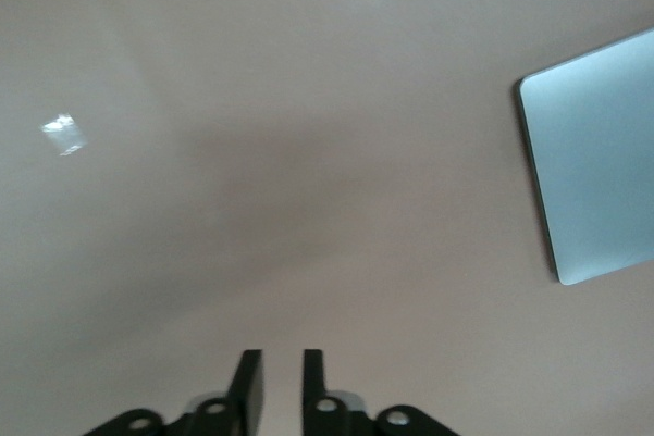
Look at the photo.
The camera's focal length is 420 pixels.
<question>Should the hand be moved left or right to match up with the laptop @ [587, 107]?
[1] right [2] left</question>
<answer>1</answer>
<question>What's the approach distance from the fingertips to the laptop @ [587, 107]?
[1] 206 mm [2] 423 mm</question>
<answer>1</answer>
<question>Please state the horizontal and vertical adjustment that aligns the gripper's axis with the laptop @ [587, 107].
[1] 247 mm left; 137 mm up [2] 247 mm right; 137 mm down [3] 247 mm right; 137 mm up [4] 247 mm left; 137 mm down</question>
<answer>3</answer>
